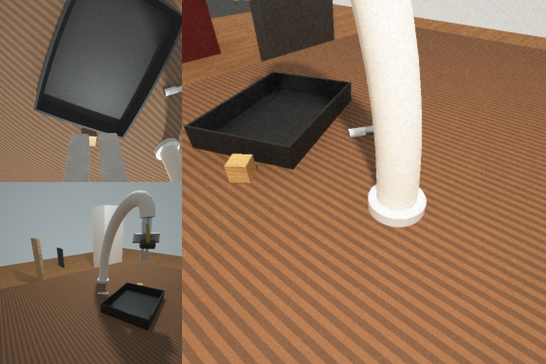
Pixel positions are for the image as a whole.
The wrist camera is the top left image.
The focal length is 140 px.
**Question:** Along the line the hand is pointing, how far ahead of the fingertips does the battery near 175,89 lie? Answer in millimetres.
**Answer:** Roughly 221 millimetres

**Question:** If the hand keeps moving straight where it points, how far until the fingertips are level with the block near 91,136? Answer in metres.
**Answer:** Roughly 0.21 metres

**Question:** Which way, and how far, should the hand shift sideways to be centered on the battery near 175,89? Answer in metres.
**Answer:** 0.20 metres right

